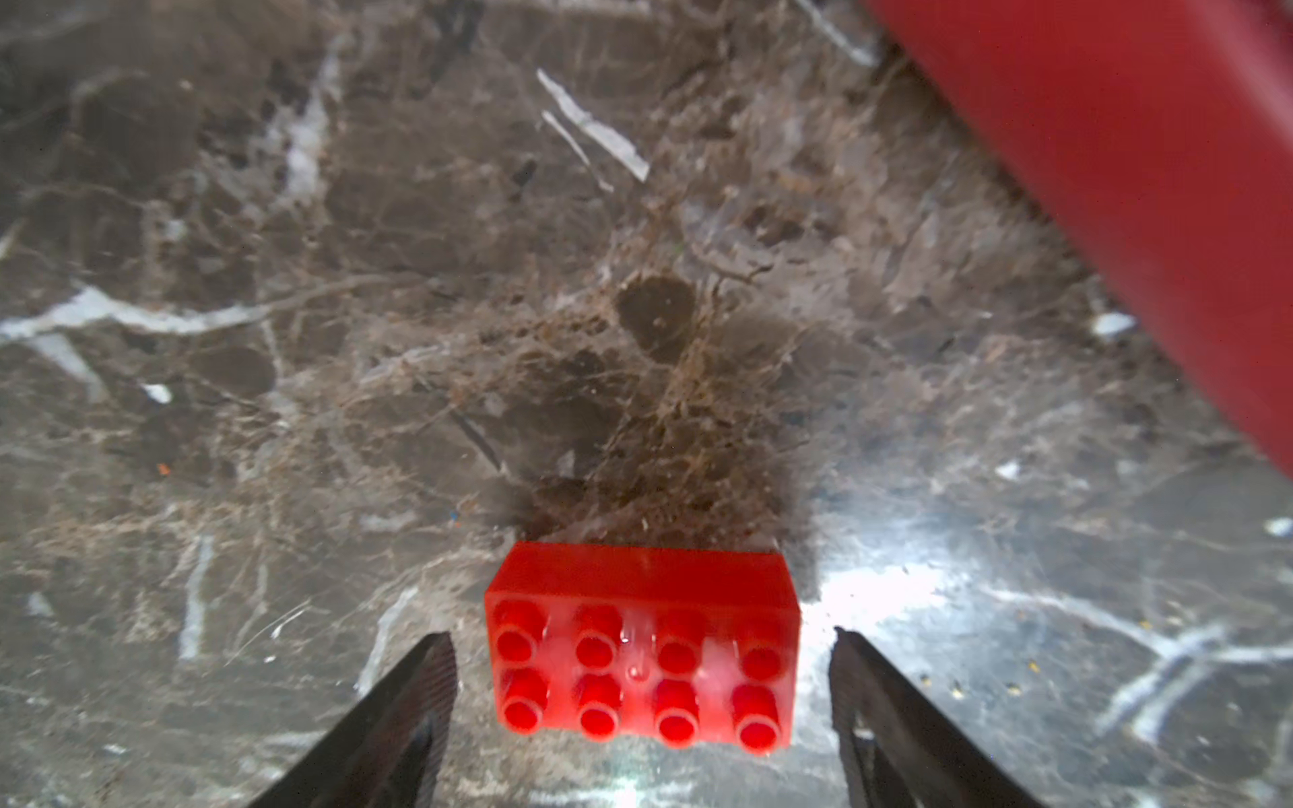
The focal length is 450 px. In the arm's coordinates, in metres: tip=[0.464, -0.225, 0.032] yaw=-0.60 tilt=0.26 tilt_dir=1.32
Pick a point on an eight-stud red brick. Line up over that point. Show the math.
Eight-stud red brick: at (644, 657)
Spot straight below the gripper: (642, 661)
Gap right in the picture ≈ 0.001 m
Gap up in the picture ≈ 0.004 m
Picture right, in the arm's axes = (cos(yaw), sin(yaw)) = (cos(-0.60), sin(-0.60)) = (0.825, -0.565)
Picture up, in the arm's axes = (-sin(yaw), cos(yaw)) = (0.565, 0.825)
Move = gap right × picture right + gap up × picture up = 0.001 × (0.825, -0.565) + 0.004 × (0.565, 0.825) = (0.003, 0.003) m
Goal = tip + move = (0.464, -0.225) + (0.003, 0.003) = (0.467, -0.222) m
Distance to move = √(0.003² + 0.003²) = 0.004 m
Lined up before the move (within 0.02 m)? 0.004 < 0.02, so yes
